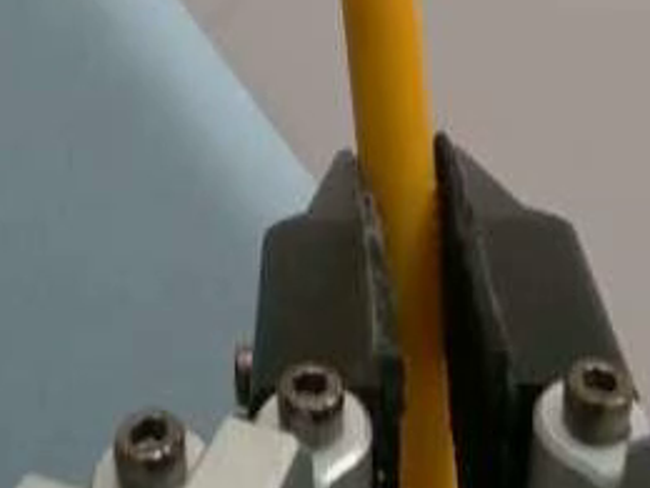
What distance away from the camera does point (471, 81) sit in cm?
62.5

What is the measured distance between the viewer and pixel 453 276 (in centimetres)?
11.7

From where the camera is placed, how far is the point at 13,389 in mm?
495

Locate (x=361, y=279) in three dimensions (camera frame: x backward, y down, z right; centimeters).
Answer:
(-10.4, 0.3, 0.5)

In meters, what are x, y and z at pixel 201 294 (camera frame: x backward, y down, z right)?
(-0.497, 0.022, -0.076)

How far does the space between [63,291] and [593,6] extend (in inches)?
16.34

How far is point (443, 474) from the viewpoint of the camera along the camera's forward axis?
0.419 ft

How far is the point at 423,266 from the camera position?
0.411 ft

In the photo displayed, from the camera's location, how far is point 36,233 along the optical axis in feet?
1.630

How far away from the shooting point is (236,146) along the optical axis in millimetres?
523

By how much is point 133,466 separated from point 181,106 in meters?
0.443

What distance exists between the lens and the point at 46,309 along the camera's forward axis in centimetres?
49.6

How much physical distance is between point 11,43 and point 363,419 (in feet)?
1.544

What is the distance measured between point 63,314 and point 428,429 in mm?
409

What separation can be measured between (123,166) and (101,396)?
0.106 metres

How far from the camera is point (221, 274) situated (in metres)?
0.499

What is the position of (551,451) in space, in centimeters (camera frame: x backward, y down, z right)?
(-8.5, 1.6, 2.4)

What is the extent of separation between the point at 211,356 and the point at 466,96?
0.849ft
